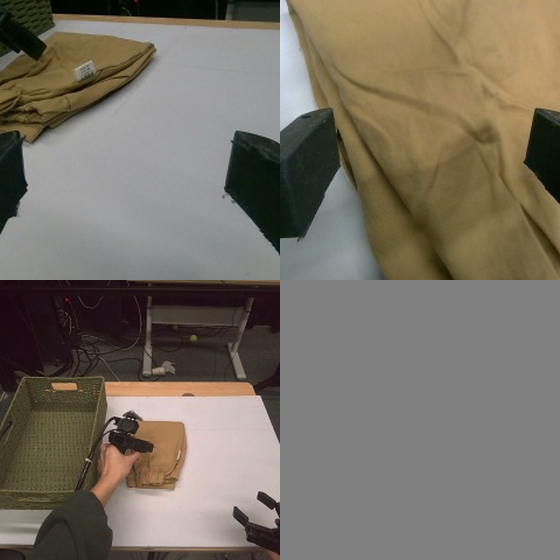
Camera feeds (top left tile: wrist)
Query: How far does the camera sit from the garment seen at (56,81)?
A. 15.5cm
B. 30.5cm
C. 7.9cm
Result: B
Query: What depth does the camera see the point at (95,46) at?
A. 36.9cm
B. 53.9cm
C. 78.8cm
D. 115.3cm
Result: A
Query: Need to know the nearer one: the point at (257,39) or the point at (141,246).
A. the point at (141,246)
B. the point at (257,39)
Result: A
Query: Estimate the distance between the camera and the point at (218,104).
A. 14.4cm
B. 29.4cm
Result: B
Query: Find the distance between the point at (224,274) and the camera.
A. 68.9cm
B. 7.8cm
C. 33.3cm
D. 16.1cm
Result: D
Query: The point at (275,38) — depth?
A. 94.4cm
B. 62.5cm
C. 41.4cm
D. 27.4cm
Result: C
Query: How far apart are the garment seen at (56,81) and the point at (275,38) in real space, point to point?
A. 31.4cm
B. 19.9cm
Result: A
Query: From where this photo was taken, how far away is the point at (168,278)?
A. 27.8cm
B. 9.2cm
C. 16.0cm
D. 48.5cm
Result: C
